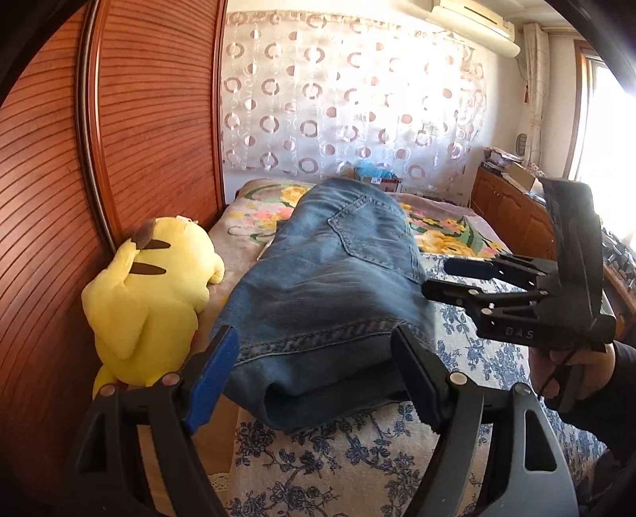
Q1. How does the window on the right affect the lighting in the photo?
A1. Bright daylight from the window leaves that area overexposed.

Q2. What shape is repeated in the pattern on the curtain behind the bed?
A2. Circles

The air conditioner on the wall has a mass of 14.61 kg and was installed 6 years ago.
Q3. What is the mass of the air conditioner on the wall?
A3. The air conditioner has a mass of 14.61 kg.

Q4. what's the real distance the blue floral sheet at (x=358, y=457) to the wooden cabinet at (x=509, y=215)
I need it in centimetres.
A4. It comes to 203.8 cm.

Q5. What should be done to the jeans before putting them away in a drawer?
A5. Fold

